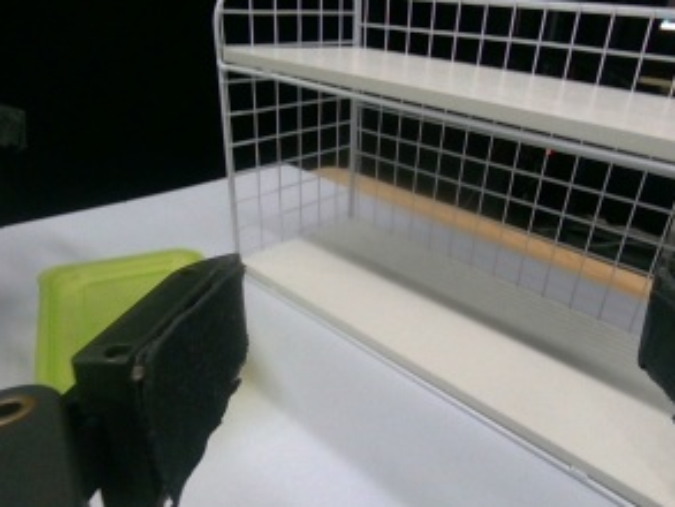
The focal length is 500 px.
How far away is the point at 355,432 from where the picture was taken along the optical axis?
12.36 inches

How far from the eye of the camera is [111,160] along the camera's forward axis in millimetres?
768

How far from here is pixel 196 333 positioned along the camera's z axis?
3.13 inches

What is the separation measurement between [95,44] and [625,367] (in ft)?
2.424

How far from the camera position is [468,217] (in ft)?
1.967

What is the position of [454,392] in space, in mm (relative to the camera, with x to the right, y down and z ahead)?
(80, 95, 333)

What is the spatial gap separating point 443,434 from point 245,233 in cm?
32.8

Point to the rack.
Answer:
(551,215)

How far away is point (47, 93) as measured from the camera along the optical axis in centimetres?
69.1

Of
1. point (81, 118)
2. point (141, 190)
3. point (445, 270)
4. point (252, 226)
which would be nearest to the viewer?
point (445, 270)

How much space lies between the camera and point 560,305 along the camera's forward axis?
415 millimetres

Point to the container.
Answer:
[95, 300]

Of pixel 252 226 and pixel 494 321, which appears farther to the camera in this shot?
pixel 252 226

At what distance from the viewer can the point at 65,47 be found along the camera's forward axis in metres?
0.686

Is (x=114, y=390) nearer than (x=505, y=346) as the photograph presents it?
Yes

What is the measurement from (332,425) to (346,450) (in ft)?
0.071

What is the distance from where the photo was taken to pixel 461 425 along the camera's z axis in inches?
12.48

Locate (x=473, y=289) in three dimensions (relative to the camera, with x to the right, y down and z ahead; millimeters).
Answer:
(123, 32, 440)

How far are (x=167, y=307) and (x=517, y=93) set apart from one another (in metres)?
0.295
